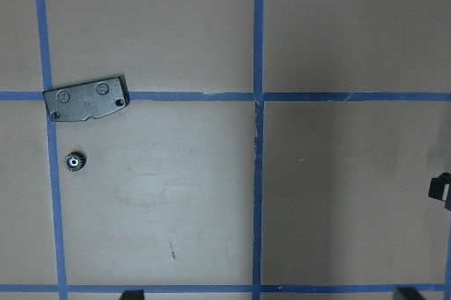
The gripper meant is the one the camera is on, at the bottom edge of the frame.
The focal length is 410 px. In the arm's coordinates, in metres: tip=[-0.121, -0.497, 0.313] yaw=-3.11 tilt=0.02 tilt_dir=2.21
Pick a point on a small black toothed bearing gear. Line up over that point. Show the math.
Small black toothed bearing gear: at (76, 159)
Spot straight below the gripper: (243, 164)
Error right in the image ≈ -0.193 m
Error up in the image ≈ 0.011 m
Image right, in the arm's axes = (cos(yaw), sin(yaw)) = (cos(-3.11), sin(-3.11)) = (-1.000, -0.032)
Image up, in the arm's axes = (-sin(yaw), cos(yaw)) = (0.032, -1.000)
Move = error right × image right + error up × image up = -0.193 × (-1.000, -0.032) + 0.011 × (0.032, -1.000) = (0.193, -0.005) m
New position = tip + move = (-0.121, -0.497) + (0.193, -0.005) = (0.072, -0.502) m
Distance to move = √(0.193² + (-0.005)²) = 0.193 m
Lined up to begin with (within 0.02 m)? 0.193 ≥ 0.02, so no
